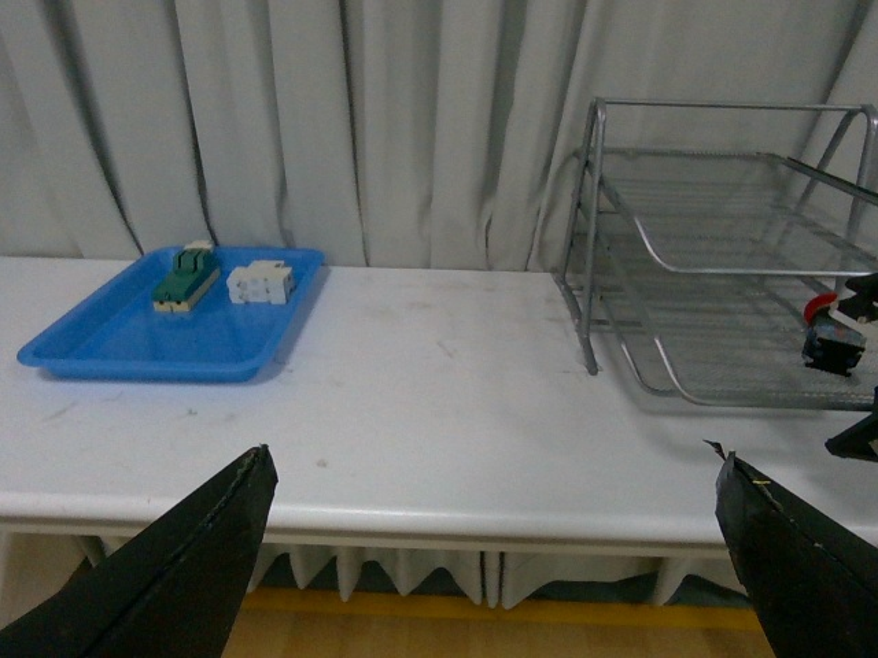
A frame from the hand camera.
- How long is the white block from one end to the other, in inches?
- 3.4 in.
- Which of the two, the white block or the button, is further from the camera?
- The white block.
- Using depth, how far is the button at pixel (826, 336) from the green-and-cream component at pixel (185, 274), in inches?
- 28.3 in.
